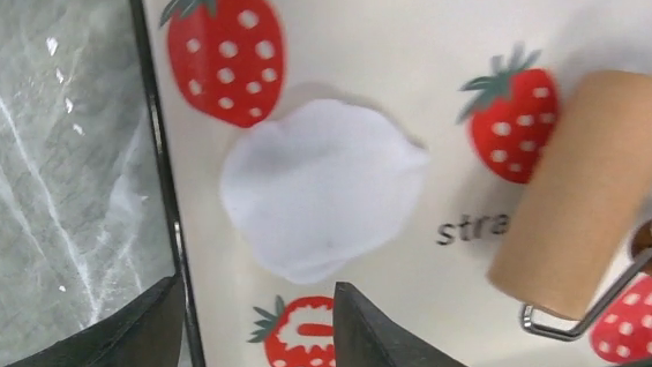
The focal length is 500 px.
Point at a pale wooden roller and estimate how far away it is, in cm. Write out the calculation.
Position in the image: (608, 148)
Opposite edges: (534, 305), (642, 76)
Apparent size = √((642 - 534)² + (305 - 76)²) = 253 px
Real size ≈ 9.5 cm
Distance from the camera = focal length · real size / apparent size = 500 · 9.5 / 253 = 18.8 cm
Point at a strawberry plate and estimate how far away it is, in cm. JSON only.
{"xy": [360, 76], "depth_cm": 19.7}
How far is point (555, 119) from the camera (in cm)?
22.7
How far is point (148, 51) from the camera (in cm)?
17.7
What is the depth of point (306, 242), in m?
0.220
